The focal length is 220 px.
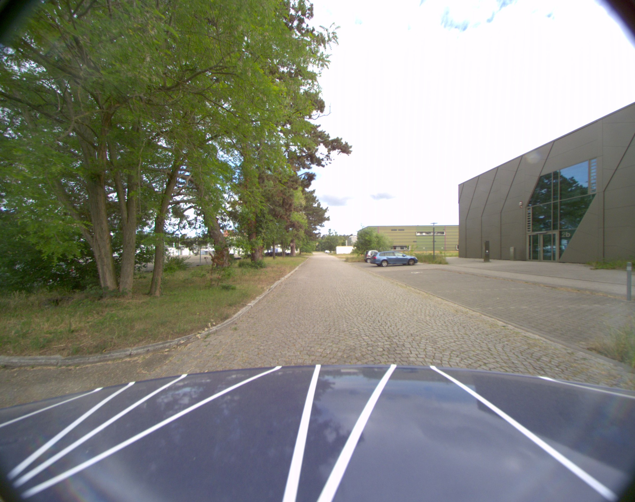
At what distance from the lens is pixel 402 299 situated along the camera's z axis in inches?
300

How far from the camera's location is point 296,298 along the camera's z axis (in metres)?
8.03

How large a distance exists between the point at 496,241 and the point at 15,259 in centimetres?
3259

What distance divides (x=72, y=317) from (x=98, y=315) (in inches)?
17.2

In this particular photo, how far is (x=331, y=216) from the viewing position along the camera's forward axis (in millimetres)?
45988

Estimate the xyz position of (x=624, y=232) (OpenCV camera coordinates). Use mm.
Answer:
(19049, -1287, 13915)

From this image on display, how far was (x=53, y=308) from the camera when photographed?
5.45m

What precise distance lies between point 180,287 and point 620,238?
25.4 m

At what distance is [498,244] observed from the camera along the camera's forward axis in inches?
932

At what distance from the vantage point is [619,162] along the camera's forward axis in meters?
14.0

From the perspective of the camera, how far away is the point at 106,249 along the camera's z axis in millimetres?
5819

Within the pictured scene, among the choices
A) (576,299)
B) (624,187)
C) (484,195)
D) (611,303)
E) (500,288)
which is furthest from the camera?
(484,195)

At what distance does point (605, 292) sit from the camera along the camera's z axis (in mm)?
7977

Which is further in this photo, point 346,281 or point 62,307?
point 346,281

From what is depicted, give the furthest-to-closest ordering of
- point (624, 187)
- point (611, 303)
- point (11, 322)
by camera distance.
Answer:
point (624, 187) → point (611, 303) → point (11, 322)

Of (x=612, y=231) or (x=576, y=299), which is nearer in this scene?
(x=576, y=299)

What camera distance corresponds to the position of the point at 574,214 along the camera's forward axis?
35099 mm

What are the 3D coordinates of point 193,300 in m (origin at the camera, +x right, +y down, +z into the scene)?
(-3.75, 1.41, 6.68)

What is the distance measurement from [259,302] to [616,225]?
22414 millimetres

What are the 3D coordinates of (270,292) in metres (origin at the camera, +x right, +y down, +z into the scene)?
(-1.90, 1.53, 8.77)

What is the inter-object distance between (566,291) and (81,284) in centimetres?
1621

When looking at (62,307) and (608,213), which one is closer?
(62,307)

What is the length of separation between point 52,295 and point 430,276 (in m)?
16.1
